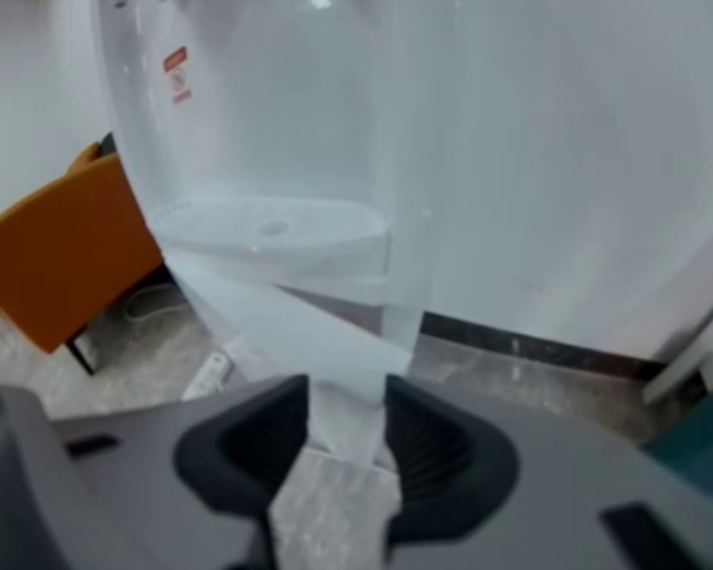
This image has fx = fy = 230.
Seen from the camera, pixel (383, 106) lies at a depth of 9 cm.
Relative to the camera, pixel (376, 207) sits at a depth of 13 cm.
The camera is separated from pixel (514, 338) by 49 cm.
Measured from the camera, the farther of pixel (440, 346) and pixel (487, 153) is pixel (440, 346).
The scene depth at pixel (454, 243) is 39 cm.
